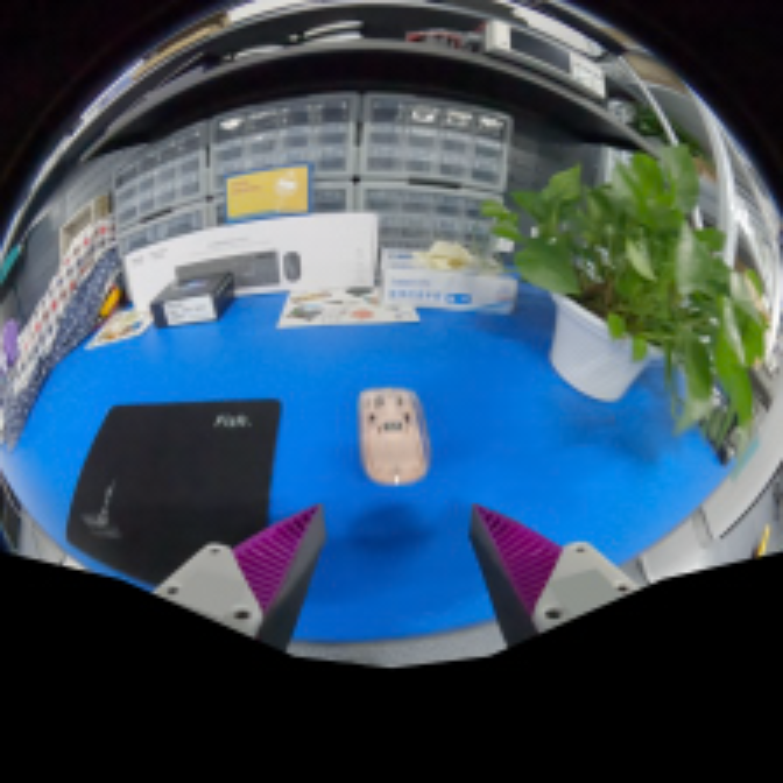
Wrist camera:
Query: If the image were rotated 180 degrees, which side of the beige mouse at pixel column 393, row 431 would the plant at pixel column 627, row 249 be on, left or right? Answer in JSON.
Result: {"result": "left"}
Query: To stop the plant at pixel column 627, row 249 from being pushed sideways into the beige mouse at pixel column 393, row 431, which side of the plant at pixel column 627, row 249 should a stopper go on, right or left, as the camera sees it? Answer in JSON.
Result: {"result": "left"}
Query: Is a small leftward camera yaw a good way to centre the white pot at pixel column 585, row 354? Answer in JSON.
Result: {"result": "no"}
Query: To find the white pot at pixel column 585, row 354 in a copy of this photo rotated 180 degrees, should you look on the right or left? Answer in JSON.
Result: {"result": "left"}
